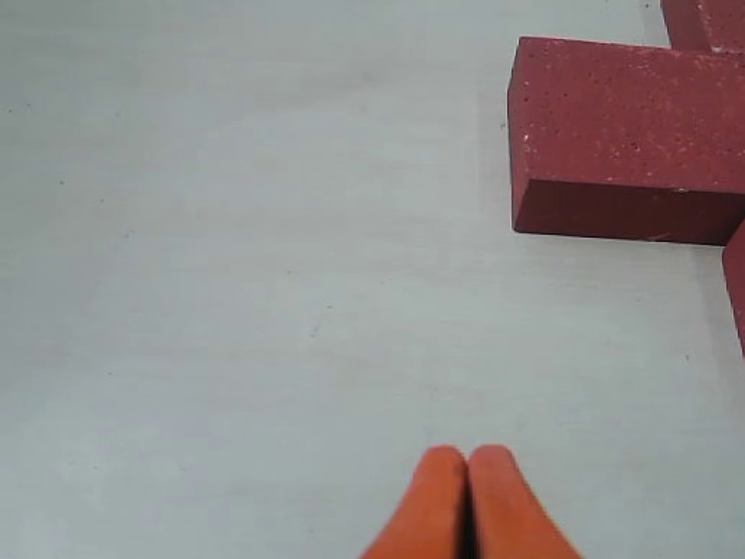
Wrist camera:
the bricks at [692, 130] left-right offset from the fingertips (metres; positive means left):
-0.14
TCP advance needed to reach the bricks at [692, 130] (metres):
0.33
